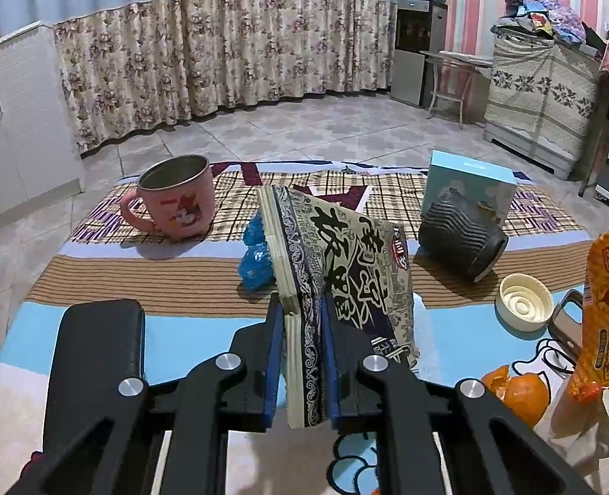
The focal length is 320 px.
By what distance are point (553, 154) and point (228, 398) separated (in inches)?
91.57

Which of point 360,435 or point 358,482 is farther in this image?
point 360,435

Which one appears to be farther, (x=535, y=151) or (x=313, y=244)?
(x=535, y=151)

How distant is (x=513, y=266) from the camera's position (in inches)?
11.58

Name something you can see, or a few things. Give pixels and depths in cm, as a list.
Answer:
- dark patterned snack bag (342,268): 14.0 cm
- pink mug (176,202): 28.4 cm
- black case (95,369): 18.2 cm
- blue crumpled wrapper (256,257): 26.1 cm

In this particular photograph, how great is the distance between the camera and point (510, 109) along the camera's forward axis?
1.685 metres

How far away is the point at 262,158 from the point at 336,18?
64.72 inches

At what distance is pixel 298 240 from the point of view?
0.119 meters

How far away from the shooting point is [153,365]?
0.209 m

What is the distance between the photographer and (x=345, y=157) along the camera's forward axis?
64.03 inches

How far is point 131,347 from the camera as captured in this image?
0.667 ft

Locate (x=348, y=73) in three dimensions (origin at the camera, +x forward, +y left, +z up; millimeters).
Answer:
(2546, -411, 1566)

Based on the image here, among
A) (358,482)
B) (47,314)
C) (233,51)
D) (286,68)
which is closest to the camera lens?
(358,482)

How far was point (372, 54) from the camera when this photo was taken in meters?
2.509

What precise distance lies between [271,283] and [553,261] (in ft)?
1.089

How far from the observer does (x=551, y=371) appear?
193 millimetres

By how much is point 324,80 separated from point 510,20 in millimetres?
1677

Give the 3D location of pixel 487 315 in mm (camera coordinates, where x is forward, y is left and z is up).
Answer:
(248, -164, -64)
